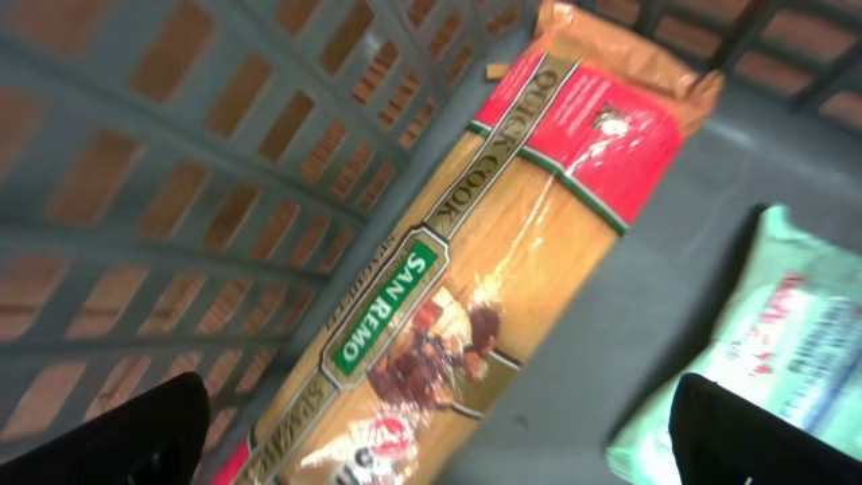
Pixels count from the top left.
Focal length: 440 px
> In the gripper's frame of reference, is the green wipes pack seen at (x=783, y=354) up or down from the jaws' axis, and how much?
The up/down offset of the green wipes pack seen at (x=783, y=354) from the tool axis, in the gripper's frame, is 3.6 cm down.
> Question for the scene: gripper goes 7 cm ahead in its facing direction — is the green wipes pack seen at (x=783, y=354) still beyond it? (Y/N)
N.
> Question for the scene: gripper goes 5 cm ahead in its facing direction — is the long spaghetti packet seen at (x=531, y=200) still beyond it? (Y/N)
Y.
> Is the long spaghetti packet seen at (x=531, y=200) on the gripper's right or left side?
It's right for the long spaghetti packet seen at (x=531, y=200).
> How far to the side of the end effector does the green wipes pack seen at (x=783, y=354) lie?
Looks like 13.2 cm to the right.
